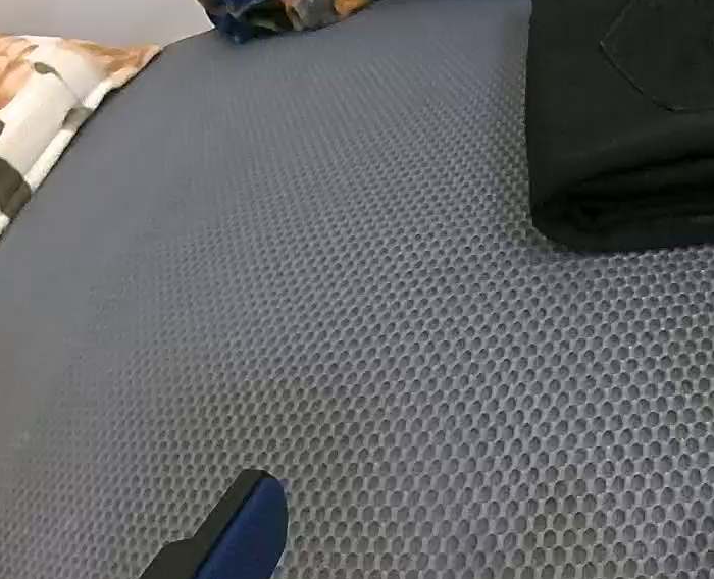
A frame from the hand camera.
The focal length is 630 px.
the spot at column 411, row 476 distance from lens (cm) = 20
the spot at column 237, row 467 distance from lens (cm) = 23
the spot at column 678, row 82 distance from lens (cm) = 25
the spot at column 208, row 166 distance from lens (cm) = 38
the spot at column 394, row 520 distance from lens (cm) = 19
